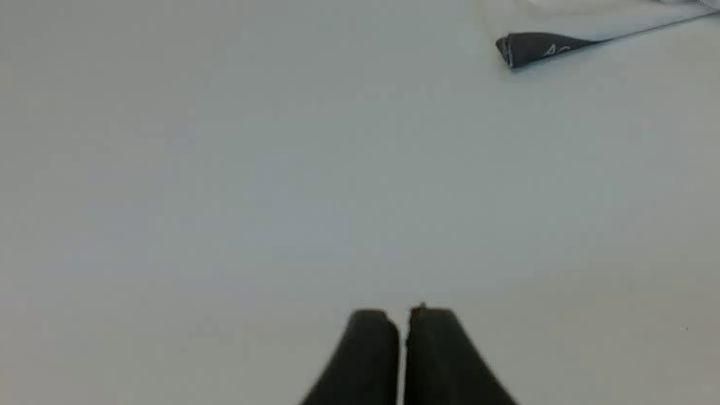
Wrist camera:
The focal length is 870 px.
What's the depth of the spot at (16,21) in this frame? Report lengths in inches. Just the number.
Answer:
17.8
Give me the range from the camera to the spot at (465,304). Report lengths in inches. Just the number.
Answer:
11.3
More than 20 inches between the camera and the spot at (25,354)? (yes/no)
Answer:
no
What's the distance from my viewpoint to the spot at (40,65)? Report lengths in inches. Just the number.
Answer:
16.5
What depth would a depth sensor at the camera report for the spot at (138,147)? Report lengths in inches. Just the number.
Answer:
14.4
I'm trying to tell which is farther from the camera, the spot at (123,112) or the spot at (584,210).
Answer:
spot at (123,112)
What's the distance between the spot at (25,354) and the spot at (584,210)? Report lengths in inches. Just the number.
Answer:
7.8
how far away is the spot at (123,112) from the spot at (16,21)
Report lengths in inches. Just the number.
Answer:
4.4
